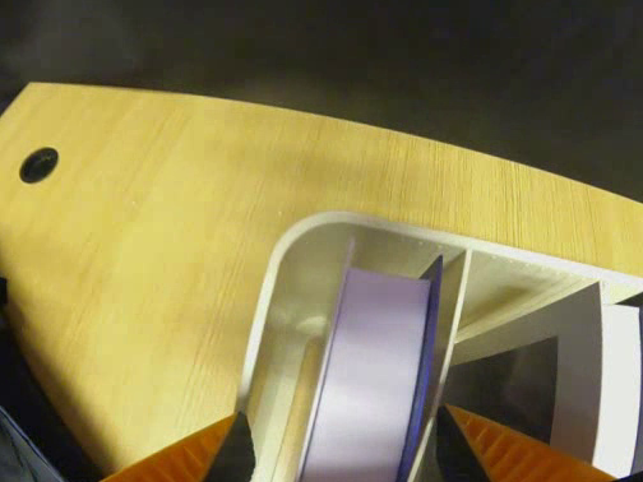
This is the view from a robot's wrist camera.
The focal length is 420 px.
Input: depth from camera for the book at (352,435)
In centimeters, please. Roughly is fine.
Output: approx. 12 centimeters
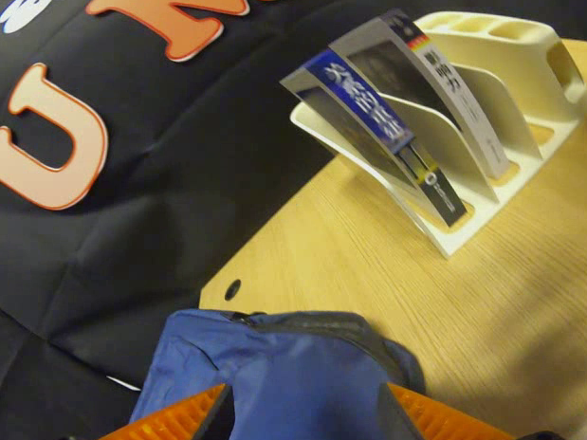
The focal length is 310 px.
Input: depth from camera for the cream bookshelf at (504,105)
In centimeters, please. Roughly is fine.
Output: approx. 25 centimeters
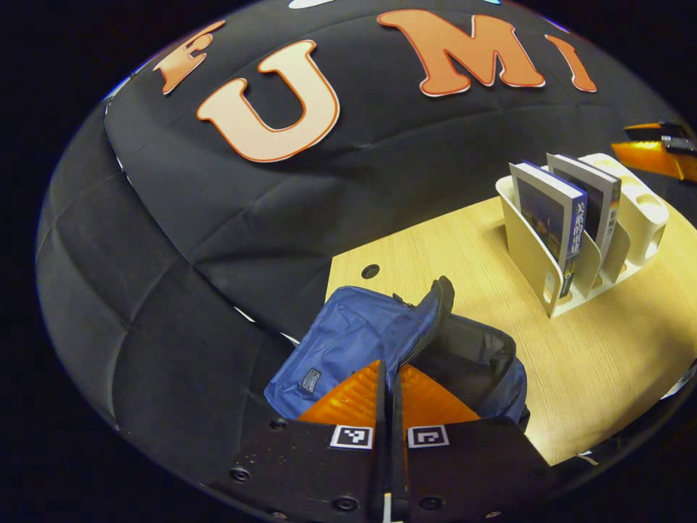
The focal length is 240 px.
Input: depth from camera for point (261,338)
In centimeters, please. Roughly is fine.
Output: approx. 76 centimeters
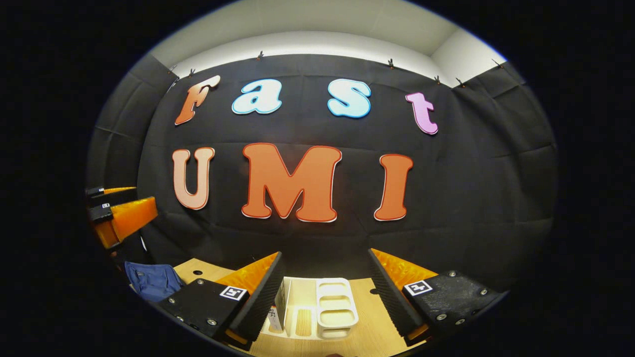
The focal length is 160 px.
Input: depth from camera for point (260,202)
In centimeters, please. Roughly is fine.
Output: approx. 55 centimeters
